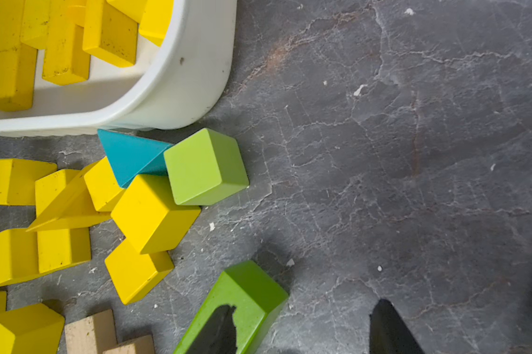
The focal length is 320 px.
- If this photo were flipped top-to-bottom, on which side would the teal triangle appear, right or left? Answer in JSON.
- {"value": "left"}
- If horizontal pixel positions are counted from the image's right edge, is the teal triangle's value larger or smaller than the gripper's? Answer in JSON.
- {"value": "larger"}
